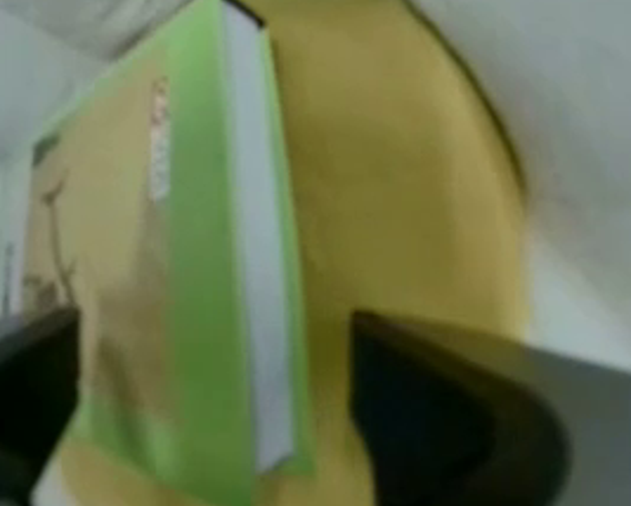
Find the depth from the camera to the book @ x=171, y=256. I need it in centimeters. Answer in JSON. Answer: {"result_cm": 9.5}
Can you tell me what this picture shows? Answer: A blurry close-up shows a thick green and tan book on a rounded yellowish surface, with dark gripper fingers on either side and a whitish background.
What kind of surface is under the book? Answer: A rounded, yellowish-tan surface
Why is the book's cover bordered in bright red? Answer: The border of the book's cover is actually green, not red.
